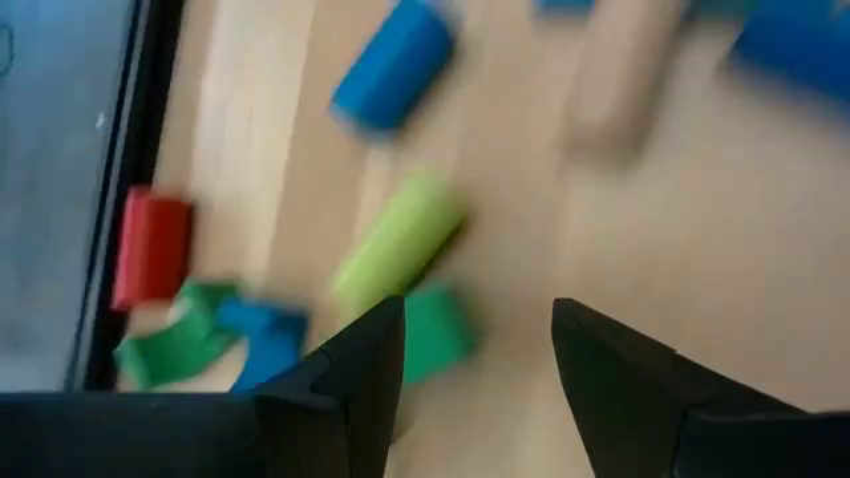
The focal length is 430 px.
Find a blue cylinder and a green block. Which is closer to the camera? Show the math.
Blue cylinder: at (392, 65), depth ~ 17.6 cm
Green block: at (434, 331), depth ~ 15.5 cm
Depths: 15.5 < 17.6
Closer: green block
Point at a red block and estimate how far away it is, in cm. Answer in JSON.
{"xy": [150, 246], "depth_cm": 22.5}
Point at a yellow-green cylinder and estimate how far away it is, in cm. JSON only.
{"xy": [397, 239], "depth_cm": 16.7}
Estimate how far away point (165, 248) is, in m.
0.23
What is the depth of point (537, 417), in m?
0.17
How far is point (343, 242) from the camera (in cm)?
20.8
